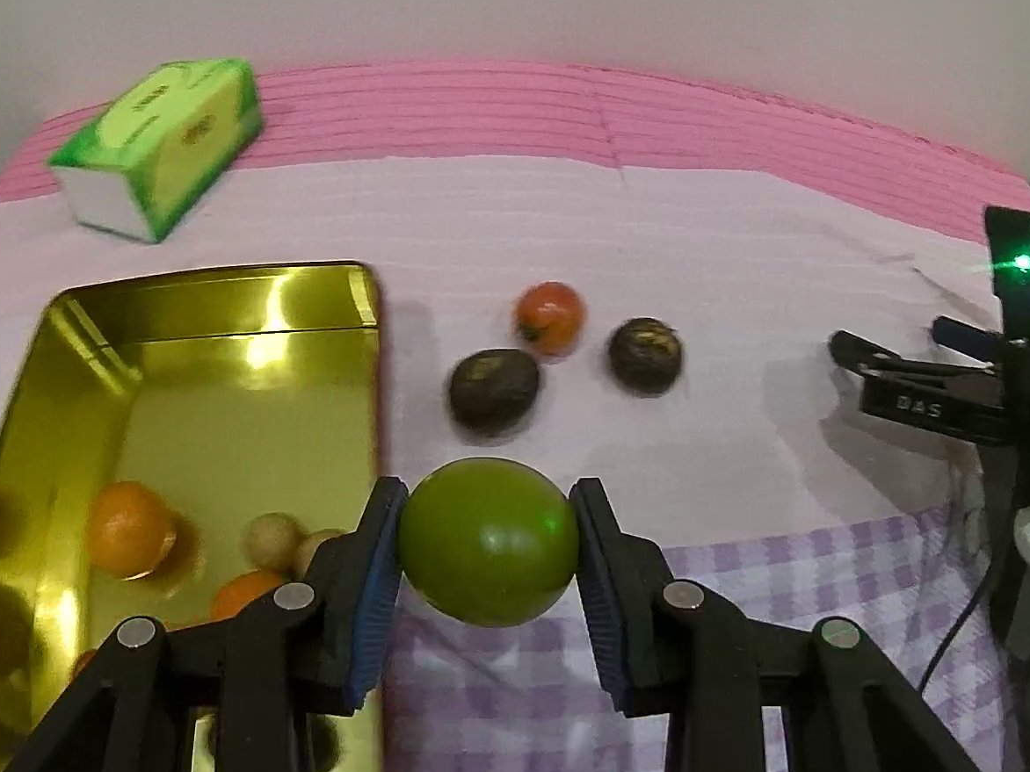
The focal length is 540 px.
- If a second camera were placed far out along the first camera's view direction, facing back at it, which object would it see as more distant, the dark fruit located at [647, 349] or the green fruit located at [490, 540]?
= the green fruit
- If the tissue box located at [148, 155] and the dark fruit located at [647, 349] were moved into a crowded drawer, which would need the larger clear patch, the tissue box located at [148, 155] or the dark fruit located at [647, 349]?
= the tissue box
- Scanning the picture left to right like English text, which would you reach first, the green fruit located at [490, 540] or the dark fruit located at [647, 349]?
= the green fruit
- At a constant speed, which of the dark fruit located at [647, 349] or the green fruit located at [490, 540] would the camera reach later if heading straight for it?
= the dark fruit
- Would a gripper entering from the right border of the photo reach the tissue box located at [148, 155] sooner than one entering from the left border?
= no
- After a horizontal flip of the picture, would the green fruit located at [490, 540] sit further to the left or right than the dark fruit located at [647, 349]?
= right
